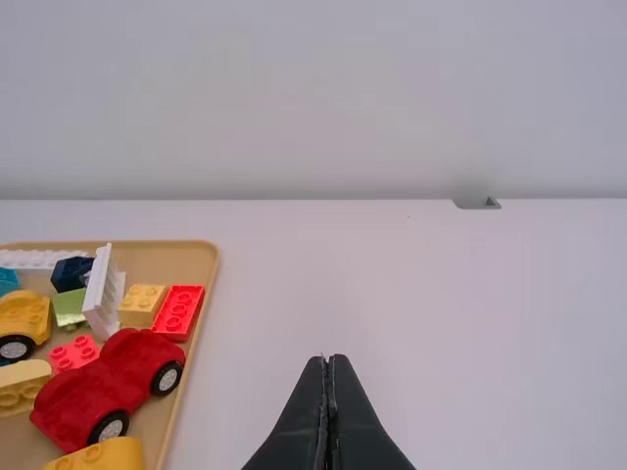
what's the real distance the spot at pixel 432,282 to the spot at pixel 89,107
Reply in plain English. Best guess: 48.8 cm.
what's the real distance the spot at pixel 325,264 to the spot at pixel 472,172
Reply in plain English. Best guess: 29.9 cm.
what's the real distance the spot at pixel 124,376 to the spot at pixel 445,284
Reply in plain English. Best guess: 30.8 cm.
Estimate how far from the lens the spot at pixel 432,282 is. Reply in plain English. It's about 40.9 cm away.
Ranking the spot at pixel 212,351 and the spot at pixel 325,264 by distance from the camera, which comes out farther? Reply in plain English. The spot at pixel 325,264 is more distant.
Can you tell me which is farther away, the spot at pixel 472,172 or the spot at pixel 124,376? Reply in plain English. Probably the spot at pixel 472,172.
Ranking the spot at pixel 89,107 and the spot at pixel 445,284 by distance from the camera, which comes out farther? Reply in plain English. The spot at pixel 89,107 sits farther back.
